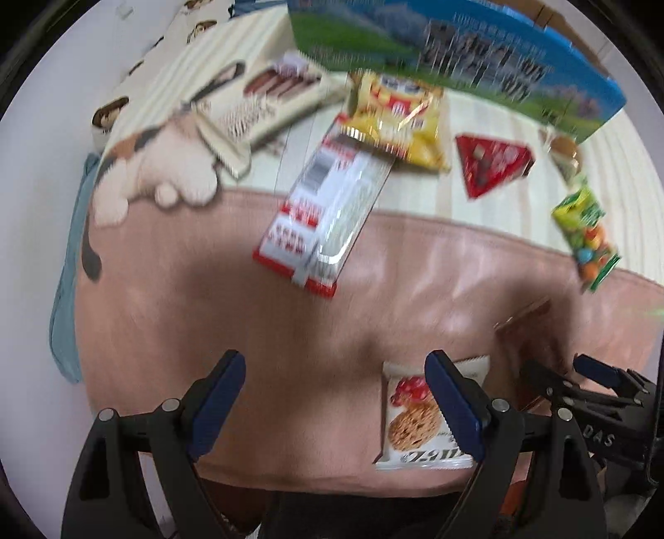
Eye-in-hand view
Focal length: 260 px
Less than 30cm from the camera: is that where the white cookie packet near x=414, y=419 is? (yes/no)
yes

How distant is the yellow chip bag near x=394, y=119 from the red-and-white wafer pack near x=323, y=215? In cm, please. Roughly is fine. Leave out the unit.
9

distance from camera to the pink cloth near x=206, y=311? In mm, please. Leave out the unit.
174

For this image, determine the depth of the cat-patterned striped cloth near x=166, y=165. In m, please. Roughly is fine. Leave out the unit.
0.17

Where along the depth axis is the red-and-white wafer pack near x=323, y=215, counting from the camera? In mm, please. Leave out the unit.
174

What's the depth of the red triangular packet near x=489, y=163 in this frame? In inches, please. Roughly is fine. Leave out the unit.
6

